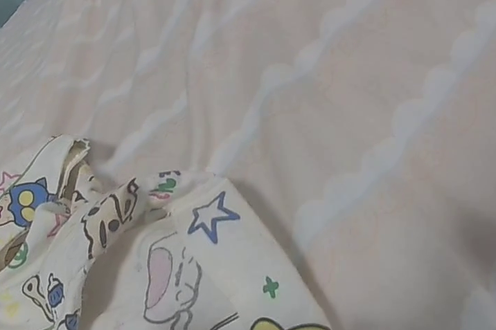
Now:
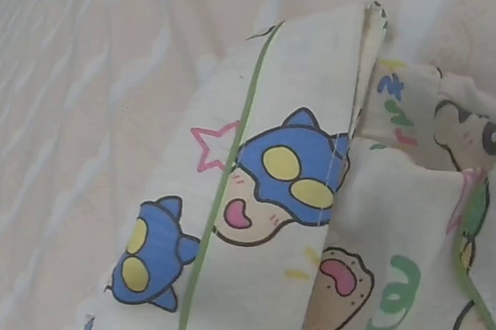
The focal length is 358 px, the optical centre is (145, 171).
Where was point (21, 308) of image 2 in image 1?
out of view
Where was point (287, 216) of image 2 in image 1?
[12, 218]
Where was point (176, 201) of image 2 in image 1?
out of view
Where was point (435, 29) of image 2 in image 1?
[126, 158]
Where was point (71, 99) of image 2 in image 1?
[2, 132]
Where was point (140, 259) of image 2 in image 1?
out of view
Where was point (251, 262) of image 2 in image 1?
out of view
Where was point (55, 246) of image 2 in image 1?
out of view
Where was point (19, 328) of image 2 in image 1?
out of view
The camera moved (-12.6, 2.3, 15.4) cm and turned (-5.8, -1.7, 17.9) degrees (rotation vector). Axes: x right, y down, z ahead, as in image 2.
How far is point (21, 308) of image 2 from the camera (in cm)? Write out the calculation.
Same point in image 1: out of view, so can't triangulate
Depth ≈ 26.8 cm
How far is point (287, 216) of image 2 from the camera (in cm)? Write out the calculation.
Same point in image 1: (12, 218)
Lens distortion: too large to triangulate
Depth ≈ 11.1 cm
